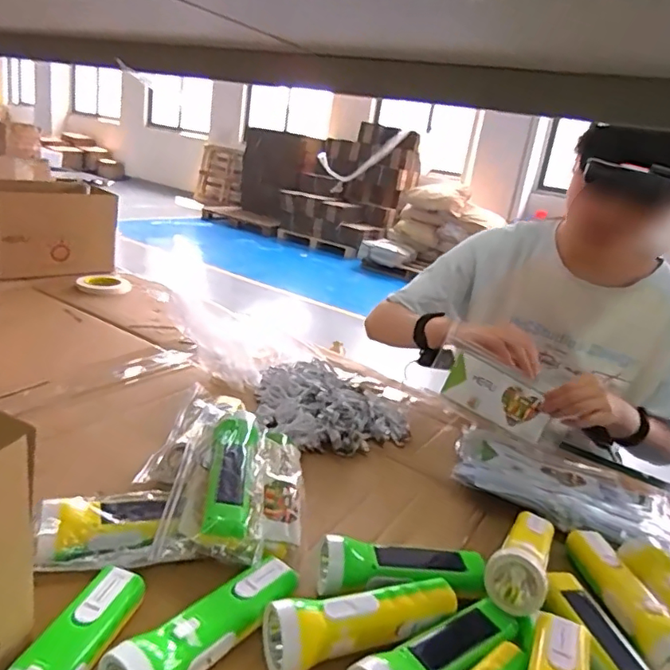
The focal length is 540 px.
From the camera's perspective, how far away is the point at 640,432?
0.859 m

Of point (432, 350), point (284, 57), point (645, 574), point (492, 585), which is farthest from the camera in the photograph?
point (432, 350)

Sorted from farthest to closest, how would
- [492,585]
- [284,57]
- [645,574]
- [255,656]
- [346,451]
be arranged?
[346,451]
[284,57]
[645,574]
[492,585]
[255,656]

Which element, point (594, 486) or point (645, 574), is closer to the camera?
point (645, 574)

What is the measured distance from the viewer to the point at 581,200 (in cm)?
75.3

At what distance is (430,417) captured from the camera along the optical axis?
903 mm

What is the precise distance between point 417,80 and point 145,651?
567mm

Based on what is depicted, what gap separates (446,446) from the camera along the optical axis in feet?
2.695

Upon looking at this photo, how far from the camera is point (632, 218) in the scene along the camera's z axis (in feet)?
2.423

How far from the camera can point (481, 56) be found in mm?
488

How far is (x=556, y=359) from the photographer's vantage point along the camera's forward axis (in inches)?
37.48

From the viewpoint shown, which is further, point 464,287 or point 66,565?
point 464,287

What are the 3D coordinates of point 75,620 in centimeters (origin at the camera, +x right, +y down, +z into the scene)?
(-19.7, 21.6, 42.6)

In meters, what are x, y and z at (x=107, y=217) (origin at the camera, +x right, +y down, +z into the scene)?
(-0.584, -0.304, 1.374)

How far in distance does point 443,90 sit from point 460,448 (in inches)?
20.02

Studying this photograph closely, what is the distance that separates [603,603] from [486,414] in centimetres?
30.6

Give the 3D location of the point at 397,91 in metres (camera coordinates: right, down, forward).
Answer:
(0.071, -0.273, 0.581)

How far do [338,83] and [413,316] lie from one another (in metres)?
0.504

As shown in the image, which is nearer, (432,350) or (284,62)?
(284,62)

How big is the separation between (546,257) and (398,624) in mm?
684

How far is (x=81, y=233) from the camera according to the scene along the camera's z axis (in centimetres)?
133.3

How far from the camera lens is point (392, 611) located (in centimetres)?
47.0

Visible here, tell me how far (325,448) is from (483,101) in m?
0.488
